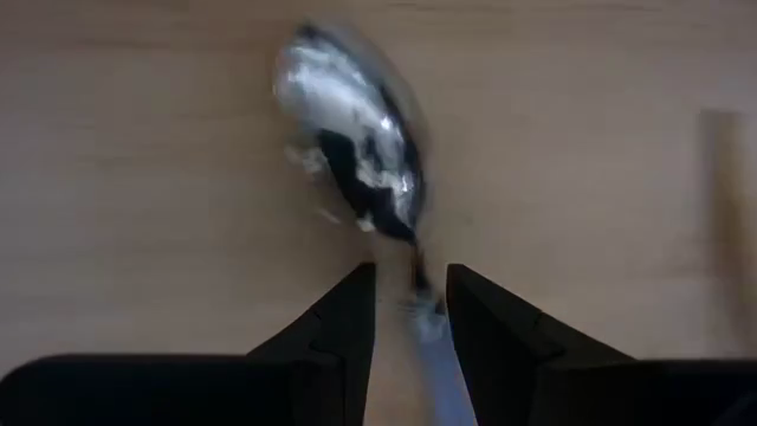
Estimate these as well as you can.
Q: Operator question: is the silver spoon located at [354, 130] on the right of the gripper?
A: No
